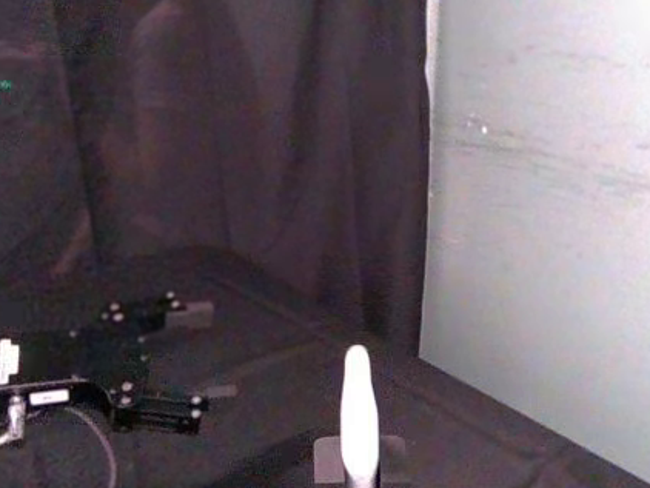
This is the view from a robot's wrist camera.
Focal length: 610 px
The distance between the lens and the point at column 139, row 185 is 838 millimeters.
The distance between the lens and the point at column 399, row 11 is 838 millimeters.
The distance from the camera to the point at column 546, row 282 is 827 millimeters.
